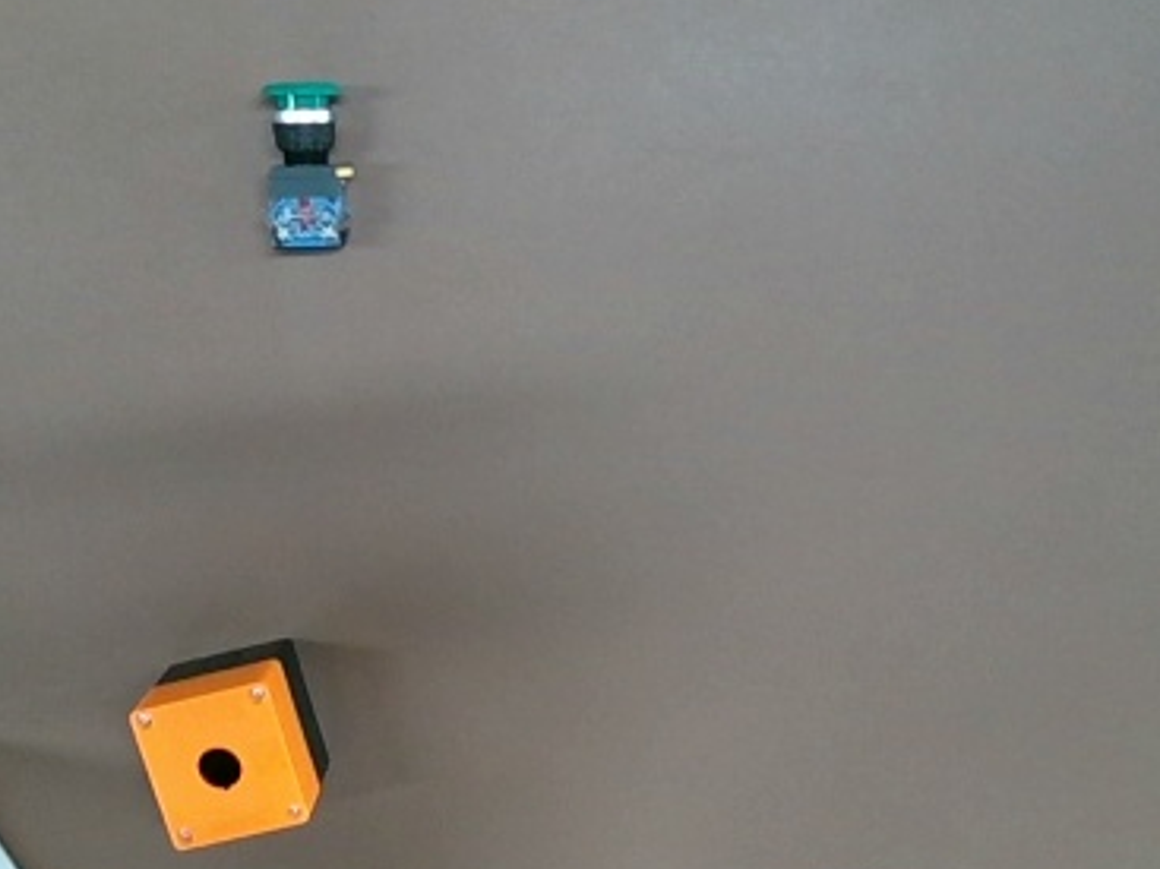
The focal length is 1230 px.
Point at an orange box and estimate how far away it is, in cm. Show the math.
Location: (225, 731)
Endpoints: (146, 768), (317, 725)
Apparent size = √((317 - 146)² + (768 - 725)²) = 176 px
Real size ≈ 8.8 cm
Depth = focal length × real size / apparent size = 1230 × 8.8 / 176 = 61.5 cm
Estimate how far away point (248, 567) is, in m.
0.651
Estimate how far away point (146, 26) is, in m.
0.593
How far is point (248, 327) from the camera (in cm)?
62.4
